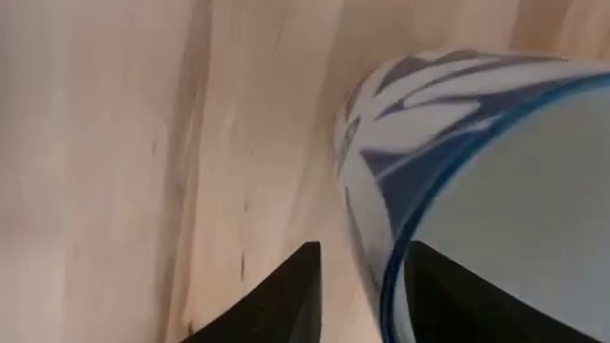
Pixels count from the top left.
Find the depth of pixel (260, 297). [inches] 2.9
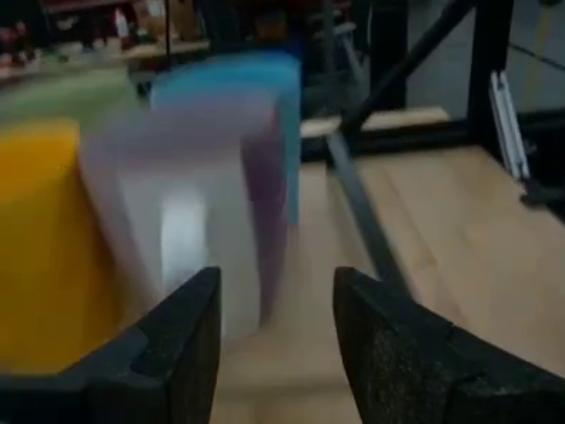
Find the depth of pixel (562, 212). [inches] 21.8
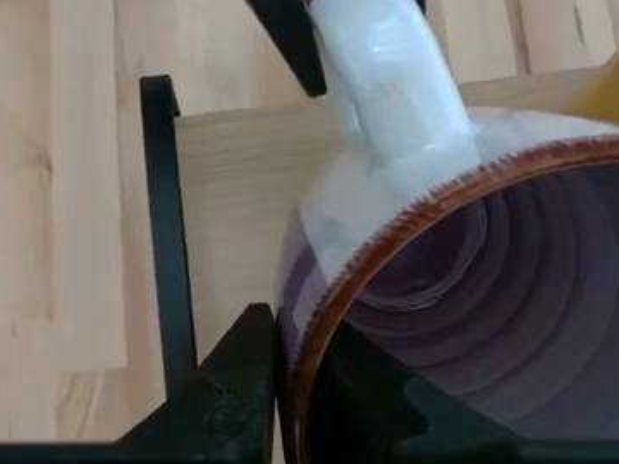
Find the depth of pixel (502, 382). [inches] 5.2
